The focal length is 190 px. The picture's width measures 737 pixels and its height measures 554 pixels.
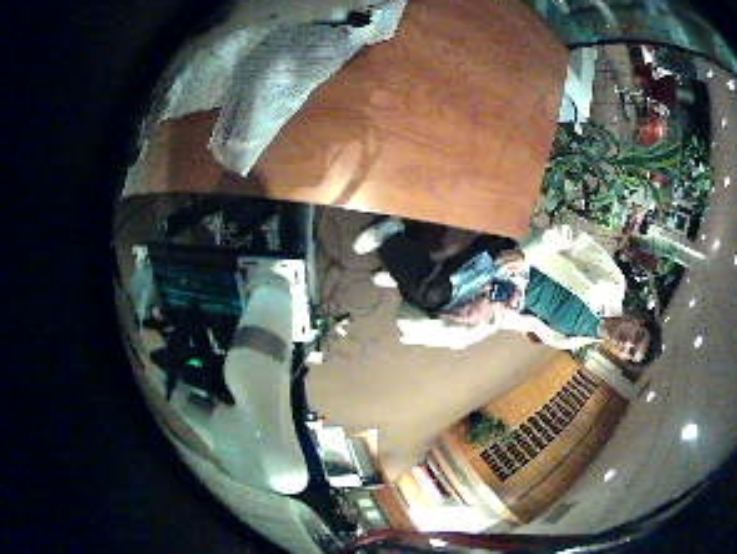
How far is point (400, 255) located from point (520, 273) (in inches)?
19.63

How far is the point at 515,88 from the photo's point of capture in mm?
162

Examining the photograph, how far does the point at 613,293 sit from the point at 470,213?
0.716 m

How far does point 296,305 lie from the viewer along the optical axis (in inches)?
15.40

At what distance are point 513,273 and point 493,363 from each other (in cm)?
252.5

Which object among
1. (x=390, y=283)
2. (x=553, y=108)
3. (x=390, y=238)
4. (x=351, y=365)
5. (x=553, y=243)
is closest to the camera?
(x=553, y=108)

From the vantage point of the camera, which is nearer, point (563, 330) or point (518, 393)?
point (563, 330)

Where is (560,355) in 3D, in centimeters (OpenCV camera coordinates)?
(479.4, 249.2, 310.0)

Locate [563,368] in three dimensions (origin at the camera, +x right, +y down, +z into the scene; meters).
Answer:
(4.608, 2.748, 2.862)

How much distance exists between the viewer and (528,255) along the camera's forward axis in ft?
1.748

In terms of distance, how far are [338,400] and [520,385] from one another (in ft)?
13.962

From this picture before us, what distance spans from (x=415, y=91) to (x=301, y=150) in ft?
0.599

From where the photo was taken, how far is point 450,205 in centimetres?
28.3

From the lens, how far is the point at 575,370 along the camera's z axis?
102.12 inches

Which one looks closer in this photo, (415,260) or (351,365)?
(415,260)

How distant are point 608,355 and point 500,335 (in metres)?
4.328

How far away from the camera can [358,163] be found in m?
0.242

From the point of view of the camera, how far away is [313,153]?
0.230 m

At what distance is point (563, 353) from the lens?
3098 mm

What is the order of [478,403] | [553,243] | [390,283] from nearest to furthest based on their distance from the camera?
[553,243] → [390,283] → [478,403]

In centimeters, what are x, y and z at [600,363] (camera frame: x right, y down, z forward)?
(542.9, 272.6, 209.3)

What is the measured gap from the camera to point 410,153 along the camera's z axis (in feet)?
0.778

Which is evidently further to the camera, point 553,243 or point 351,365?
point 351,365
